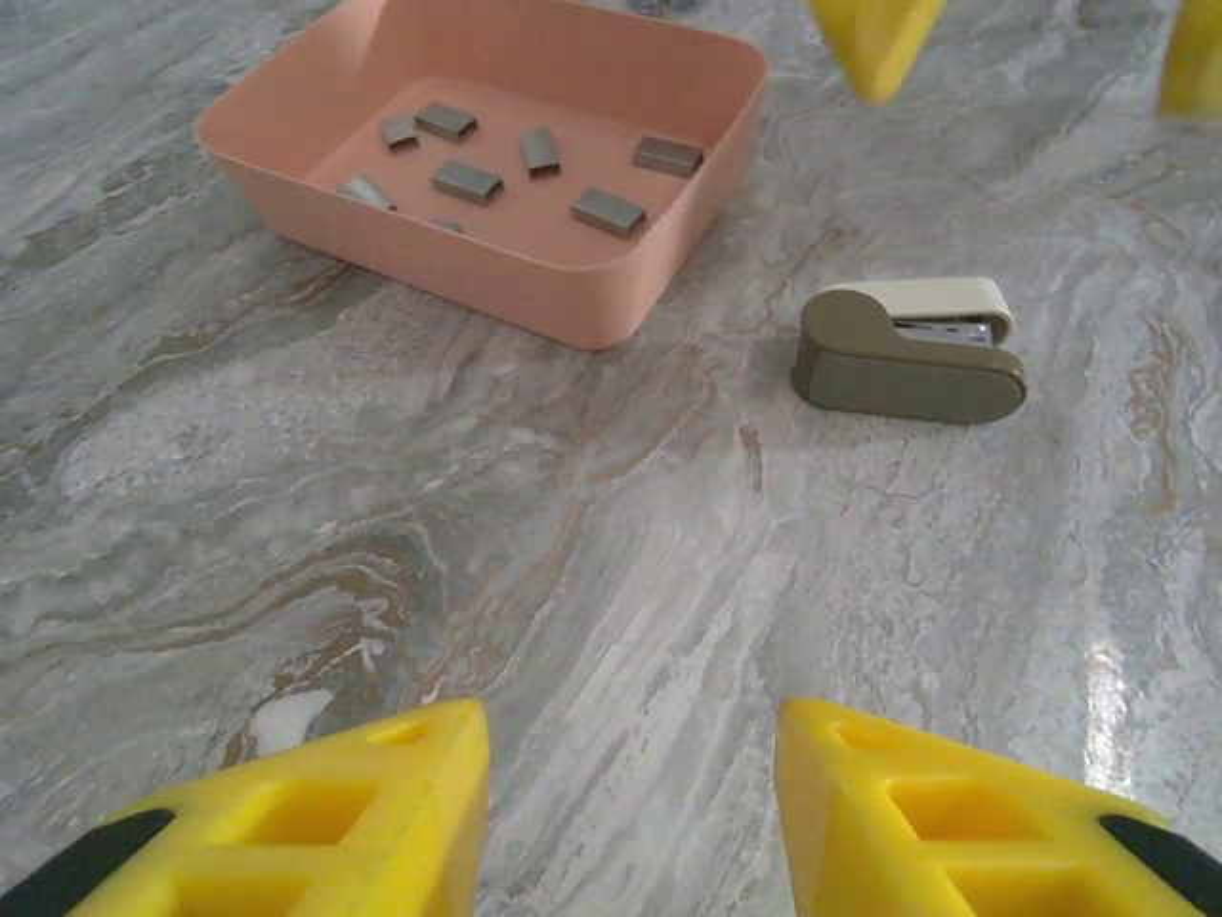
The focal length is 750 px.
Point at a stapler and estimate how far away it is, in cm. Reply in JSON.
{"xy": [907, 352], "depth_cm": 21.1}
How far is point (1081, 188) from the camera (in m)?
0.280
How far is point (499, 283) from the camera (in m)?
0.238
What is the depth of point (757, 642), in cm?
19.7
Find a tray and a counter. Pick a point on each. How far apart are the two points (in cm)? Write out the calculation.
Tray: pixel (611, 295), depth ≈ 22.6 cm
Counter: pixel (384, 575), depth ≈ 21.5 cm
Offset across the image ≈ 10.5 cm
Depth offset = 22.6 − 21.5 = 1.1 cm
Total distance = √(offset across the image² + depth offset²) = √(10.5² + 1.1²) = 10.6 cm
